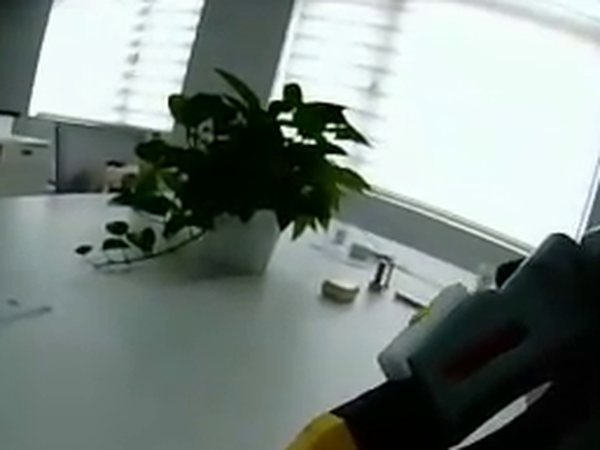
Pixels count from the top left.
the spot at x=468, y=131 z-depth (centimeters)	236
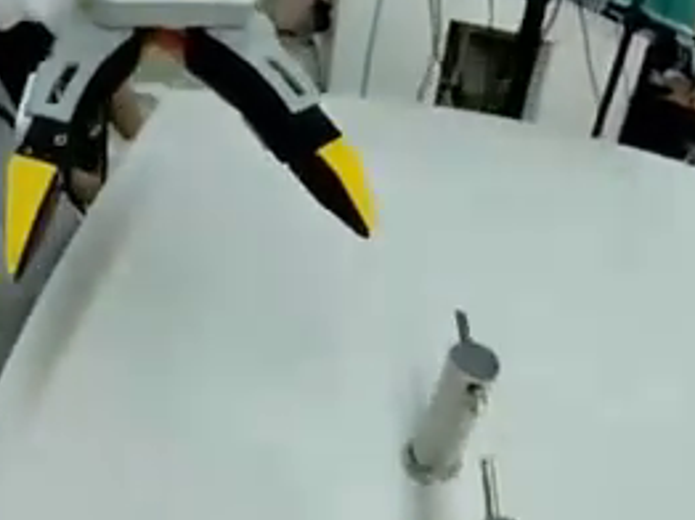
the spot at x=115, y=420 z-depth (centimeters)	23
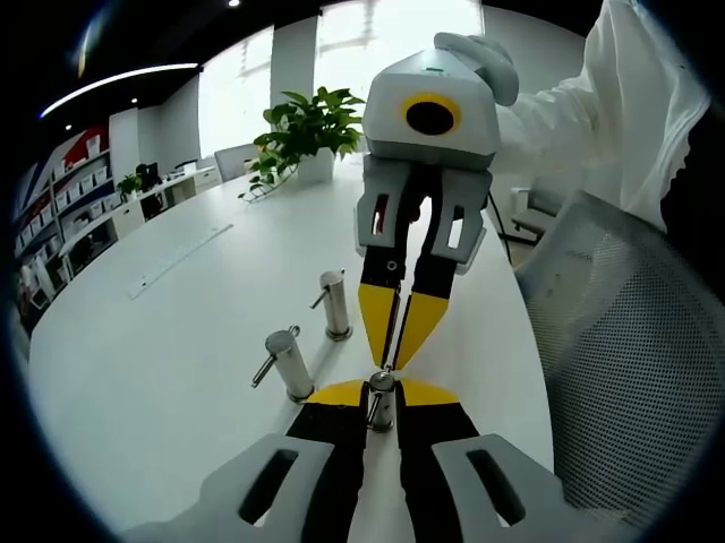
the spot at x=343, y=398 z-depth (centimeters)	9
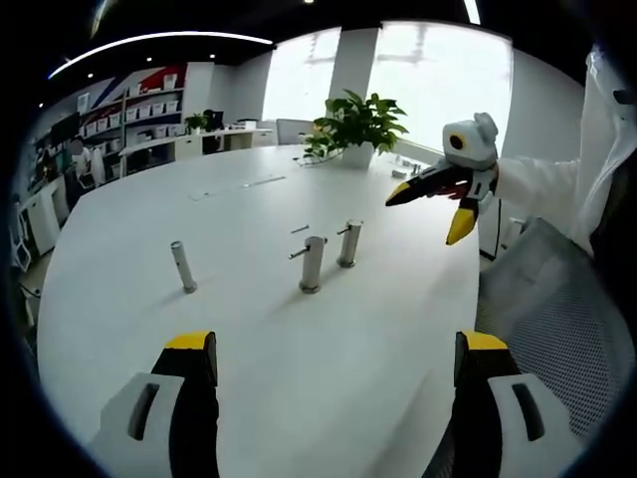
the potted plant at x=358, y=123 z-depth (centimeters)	77
